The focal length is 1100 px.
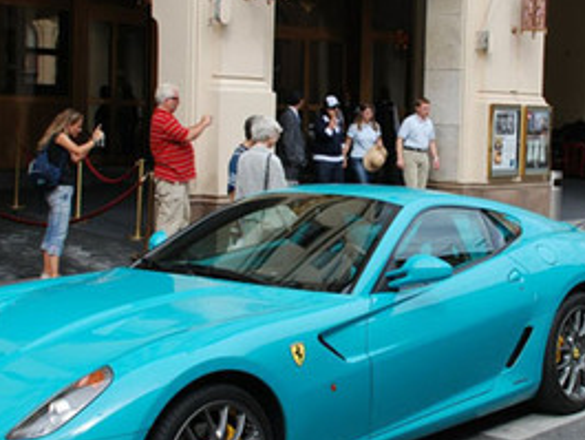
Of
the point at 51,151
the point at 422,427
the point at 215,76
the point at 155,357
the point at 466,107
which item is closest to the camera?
the point at 155,357

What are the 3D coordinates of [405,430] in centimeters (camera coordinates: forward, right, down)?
(539, 55, 103)

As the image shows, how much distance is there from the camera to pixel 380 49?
25.5m

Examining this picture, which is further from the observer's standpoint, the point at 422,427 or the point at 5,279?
the point at 5,279

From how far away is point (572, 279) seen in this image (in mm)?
6523

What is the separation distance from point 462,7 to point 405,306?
11.8 meters

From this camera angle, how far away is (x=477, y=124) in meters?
16.6

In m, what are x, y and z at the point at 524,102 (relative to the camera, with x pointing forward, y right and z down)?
(17.27, 3.70, -1.87)

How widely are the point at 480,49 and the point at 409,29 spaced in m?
9.66

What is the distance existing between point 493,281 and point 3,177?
12.8 metres

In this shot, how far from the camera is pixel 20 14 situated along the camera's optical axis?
1841 centimetres

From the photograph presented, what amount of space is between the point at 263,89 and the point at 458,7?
4750 mm

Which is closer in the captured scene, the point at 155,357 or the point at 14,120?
the point at 155,357

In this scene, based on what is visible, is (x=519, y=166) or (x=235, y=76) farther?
(x=519, y=166)

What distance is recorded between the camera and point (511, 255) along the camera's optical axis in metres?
6.25

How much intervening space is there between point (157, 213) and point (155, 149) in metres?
0.65

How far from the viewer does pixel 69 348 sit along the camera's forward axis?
4540 millimetres

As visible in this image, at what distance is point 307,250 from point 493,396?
134 centimetres

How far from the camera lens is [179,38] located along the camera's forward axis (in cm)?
1271

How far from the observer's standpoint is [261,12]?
1301 centimetres

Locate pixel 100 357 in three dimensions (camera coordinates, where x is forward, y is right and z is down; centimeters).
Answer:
(442, -75, 54)

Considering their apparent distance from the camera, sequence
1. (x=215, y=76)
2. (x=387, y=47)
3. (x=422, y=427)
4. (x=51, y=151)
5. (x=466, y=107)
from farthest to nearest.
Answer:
(x=387, y=47) > (x=466, y=107) > (x=215, y=76) > (x=51, y=151) > (x=422, y=427)

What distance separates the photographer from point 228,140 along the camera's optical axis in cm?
1263
